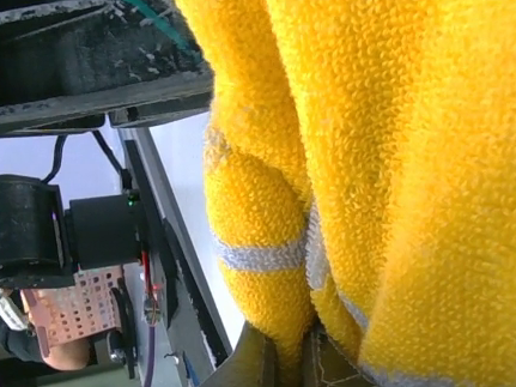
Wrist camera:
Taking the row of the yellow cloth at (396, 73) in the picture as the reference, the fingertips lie below it.
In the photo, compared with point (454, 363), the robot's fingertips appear higher.
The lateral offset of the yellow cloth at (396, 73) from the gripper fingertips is 0.016 m right.
